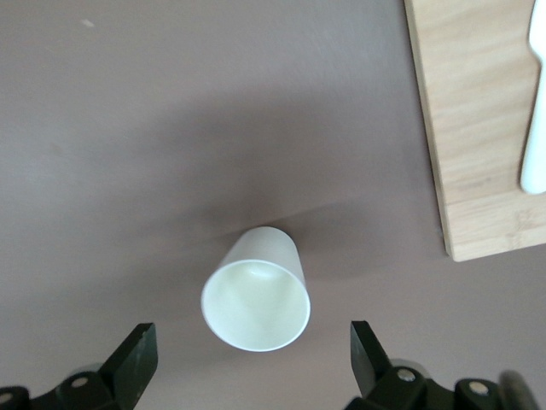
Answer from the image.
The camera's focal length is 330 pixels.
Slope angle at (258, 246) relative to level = 82°
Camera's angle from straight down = 20°
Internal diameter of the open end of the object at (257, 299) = 71 millimeters
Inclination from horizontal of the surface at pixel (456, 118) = 1°
